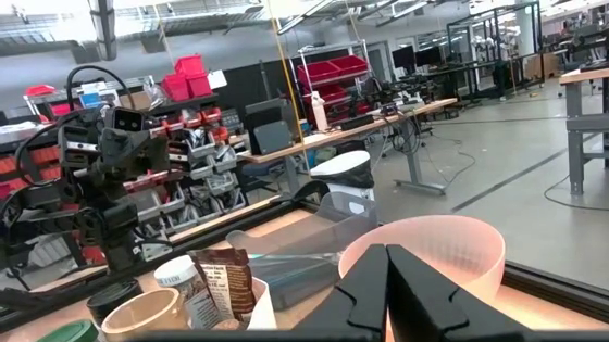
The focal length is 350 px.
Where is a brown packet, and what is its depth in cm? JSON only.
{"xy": [223, 262], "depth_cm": 33.9}
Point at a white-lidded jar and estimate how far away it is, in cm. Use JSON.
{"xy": [177, 276], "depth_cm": 35.1}
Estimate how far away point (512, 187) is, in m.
2.89
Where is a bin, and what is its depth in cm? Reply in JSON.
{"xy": [344, 172], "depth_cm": 229.3}
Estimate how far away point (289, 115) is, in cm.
249.2
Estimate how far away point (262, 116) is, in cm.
239.4
